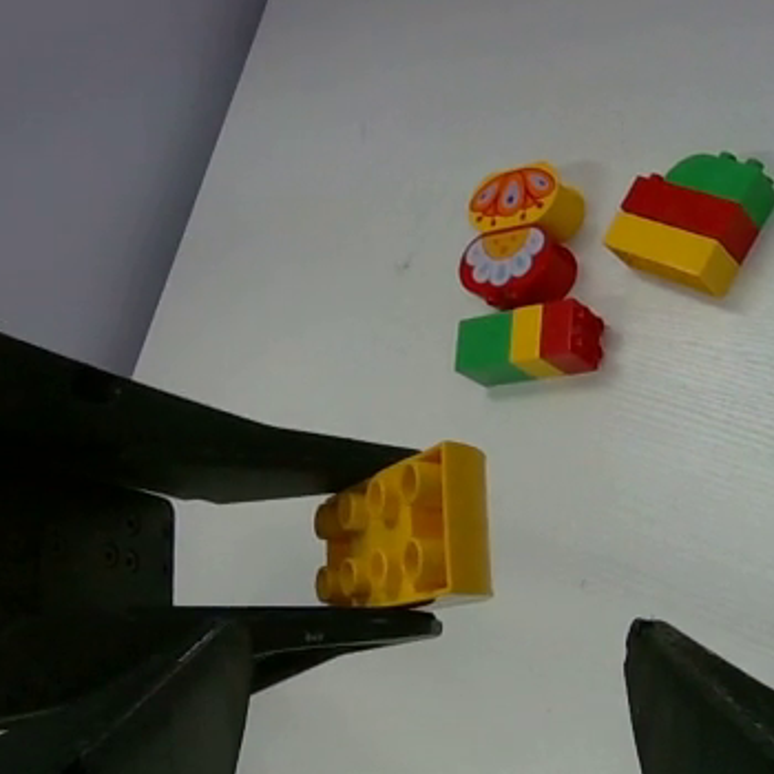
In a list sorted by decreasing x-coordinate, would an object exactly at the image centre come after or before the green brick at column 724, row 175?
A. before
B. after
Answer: B.
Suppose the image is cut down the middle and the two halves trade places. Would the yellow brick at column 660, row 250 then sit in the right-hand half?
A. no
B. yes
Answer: A.
